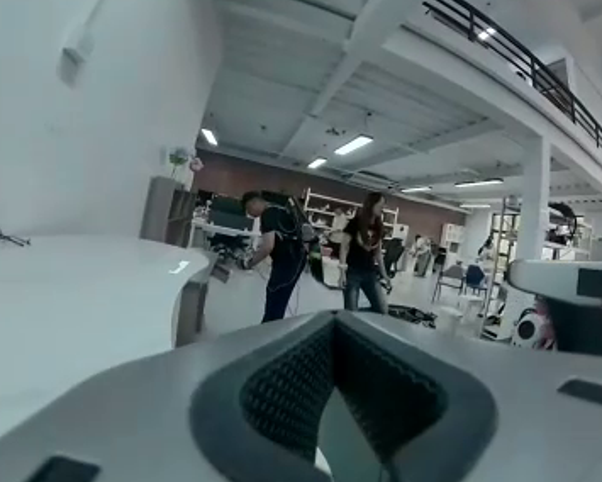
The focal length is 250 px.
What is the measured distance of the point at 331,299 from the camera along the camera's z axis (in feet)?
12.54

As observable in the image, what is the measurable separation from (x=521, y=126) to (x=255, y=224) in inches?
151.38

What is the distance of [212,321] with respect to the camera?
2372 millimetres

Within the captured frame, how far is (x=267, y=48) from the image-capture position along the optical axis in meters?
2.11

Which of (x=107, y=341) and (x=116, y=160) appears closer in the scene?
(x=107, y=341)

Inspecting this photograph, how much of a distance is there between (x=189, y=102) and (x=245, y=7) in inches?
33.02

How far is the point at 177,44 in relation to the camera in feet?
3.79

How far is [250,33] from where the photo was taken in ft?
6.30

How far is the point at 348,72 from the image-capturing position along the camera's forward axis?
80.89 inches

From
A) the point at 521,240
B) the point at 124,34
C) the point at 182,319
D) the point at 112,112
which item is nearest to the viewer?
the point at 124,34

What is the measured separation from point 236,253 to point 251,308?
193.7cm

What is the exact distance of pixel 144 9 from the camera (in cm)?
71.5

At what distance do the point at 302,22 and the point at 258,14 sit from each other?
0.34 metres

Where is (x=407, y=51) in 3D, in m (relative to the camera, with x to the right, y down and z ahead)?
(0.808, -1.429, 1.507)

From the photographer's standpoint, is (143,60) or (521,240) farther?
(521,240)

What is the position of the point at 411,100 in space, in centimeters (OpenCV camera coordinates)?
(127.4, -159.8, 249.4)

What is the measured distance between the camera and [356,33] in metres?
1.43

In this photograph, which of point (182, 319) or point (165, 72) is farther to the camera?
point (182, 319)

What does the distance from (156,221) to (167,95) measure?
77.6 centimetres

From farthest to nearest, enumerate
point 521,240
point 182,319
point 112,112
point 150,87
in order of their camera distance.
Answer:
point 521,240 → point 182,319 → point 150,87 → point 112,112

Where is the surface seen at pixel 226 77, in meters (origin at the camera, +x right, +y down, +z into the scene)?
(-1.008, -2.045, 2.803)

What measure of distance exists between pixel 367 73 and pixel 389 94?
431 mm

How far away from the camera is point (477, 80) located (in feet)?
5.46
